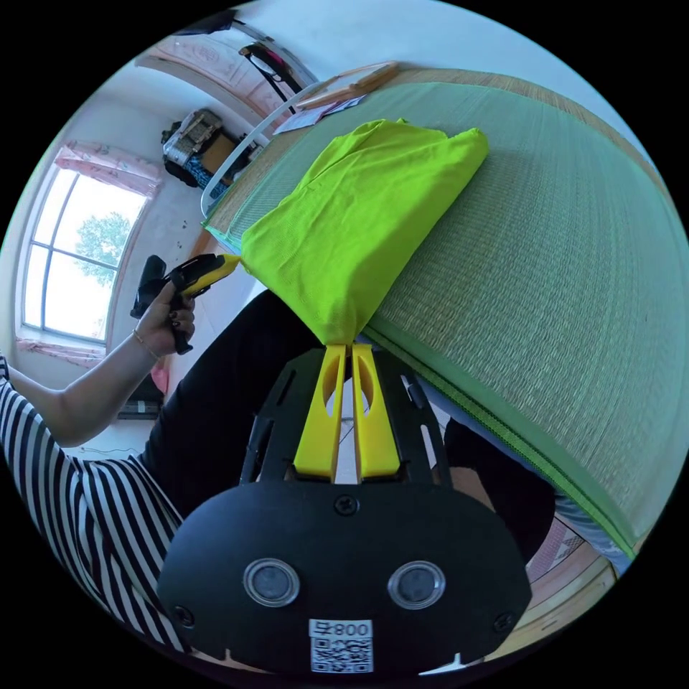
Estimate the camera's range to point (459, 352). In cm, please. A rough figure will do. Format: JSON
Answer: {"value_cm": 22}
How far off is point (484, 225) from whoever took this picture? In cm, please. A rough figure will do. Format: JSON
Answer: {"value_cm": 23}
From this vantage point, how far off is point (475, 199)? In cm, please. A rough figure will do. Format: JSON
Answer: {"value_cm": 24}
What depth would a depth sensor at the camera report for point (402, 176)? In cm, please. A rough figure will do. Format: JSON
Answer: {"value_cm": 26}
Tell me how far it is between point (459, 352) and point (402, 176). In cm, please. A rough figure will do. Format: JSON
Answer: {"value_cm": 31}
